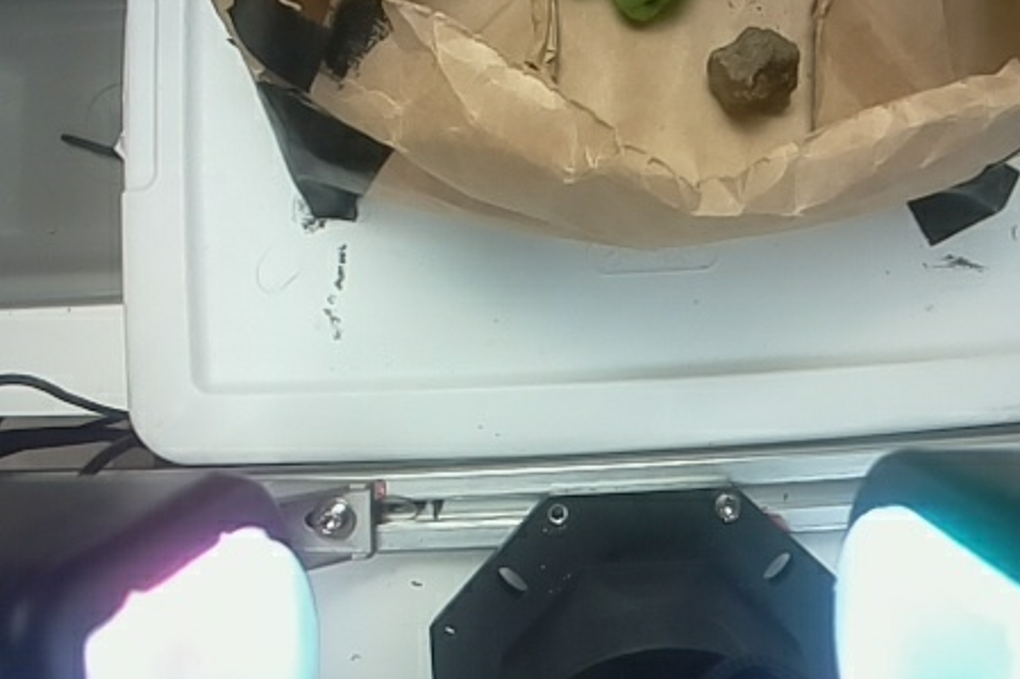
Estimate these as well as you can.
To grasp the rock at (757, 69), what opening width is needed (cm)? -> Close to 3.3 centimeters.
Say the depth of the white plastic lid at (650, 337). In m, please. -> Estimated at 0.290 meters.
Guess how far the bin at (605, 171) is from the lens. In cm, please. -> I'd say 15.2 centimeters.
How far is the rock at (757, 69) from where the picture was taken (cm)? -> Depth: 27.0 centimeters.
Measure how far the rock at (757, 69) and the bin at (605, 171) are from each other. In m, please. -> 0.144 meters or so.
